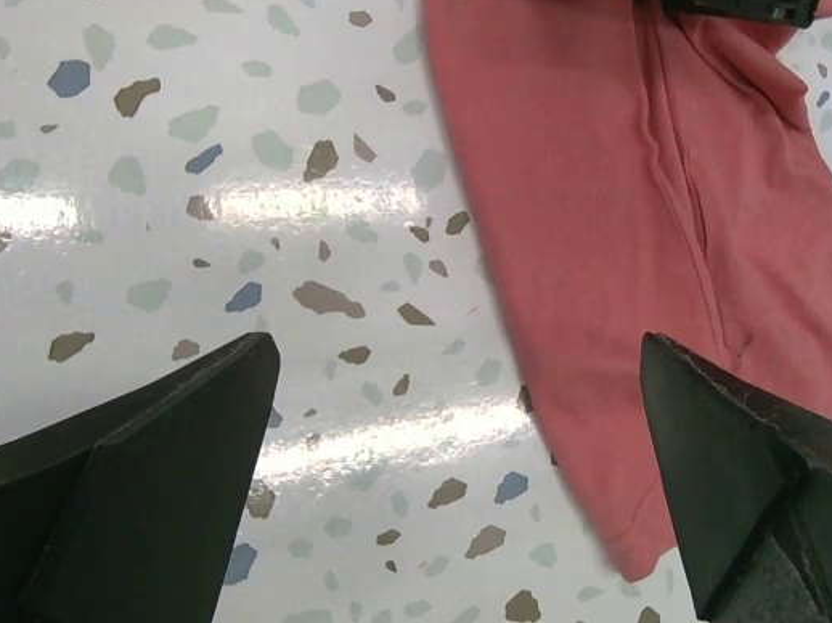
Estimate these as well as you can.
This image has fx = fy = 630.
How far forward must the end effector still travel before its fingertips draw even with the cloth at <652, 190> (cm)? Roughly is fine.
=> I'd say 16 centimeters.
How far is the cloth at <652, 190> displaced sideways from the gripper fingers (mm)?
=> I'd say 97 millimeters to the right.
